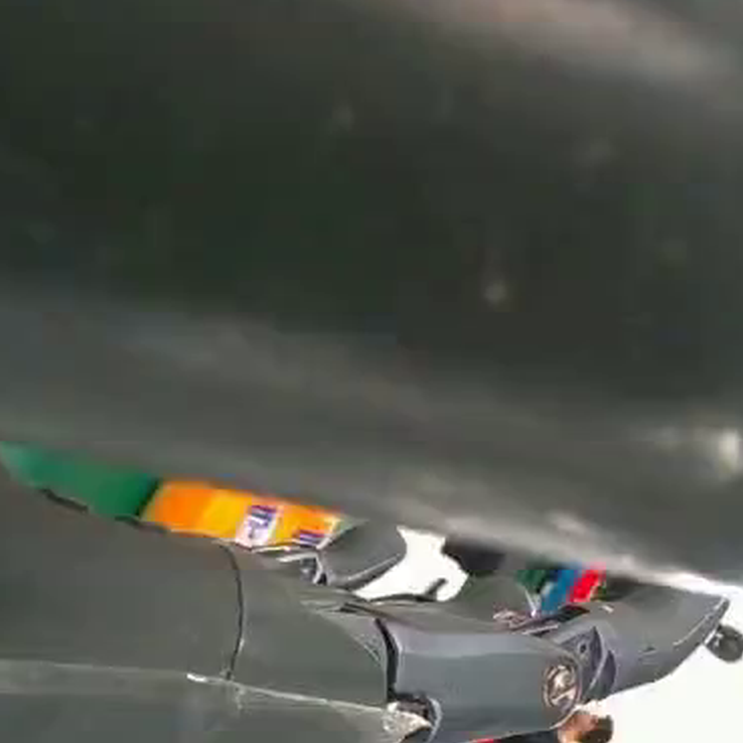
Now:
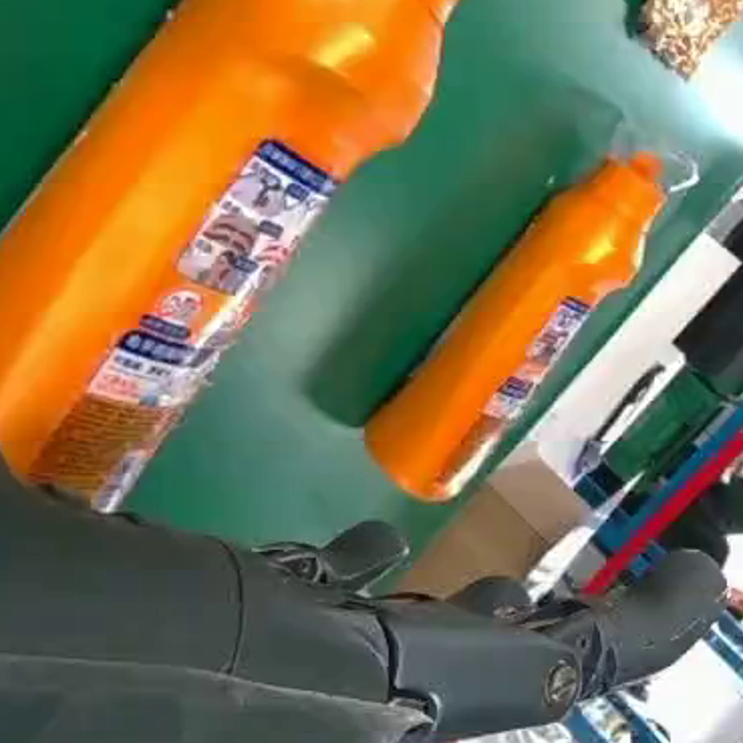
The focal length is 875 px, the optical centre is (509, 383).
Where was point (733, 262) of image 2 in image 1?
hidden
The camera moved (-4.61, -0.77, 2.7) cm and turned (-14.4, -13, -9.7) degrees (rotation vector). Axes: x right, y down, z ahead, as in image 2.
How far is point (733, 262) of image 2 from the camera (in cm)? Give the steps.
In image 1: hidden, so can't triangulate
Estimated depth ≈ 97.3 cm
